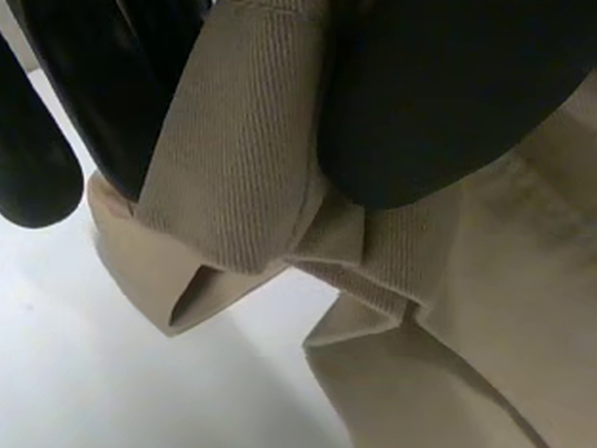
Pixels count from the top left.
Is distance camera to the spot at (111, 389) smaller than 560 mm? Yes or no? yes
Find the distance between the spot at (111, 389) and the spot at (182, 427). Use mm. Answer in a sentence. distance from the spot at (111, 389) to the spot at (182, 427) is roughly 40 mm
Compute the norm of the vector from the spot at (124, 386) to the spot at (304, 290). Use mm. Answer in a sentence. The distance separating the spot at (124, 386) and the spot at (304, 290) is roughly 90 mm.
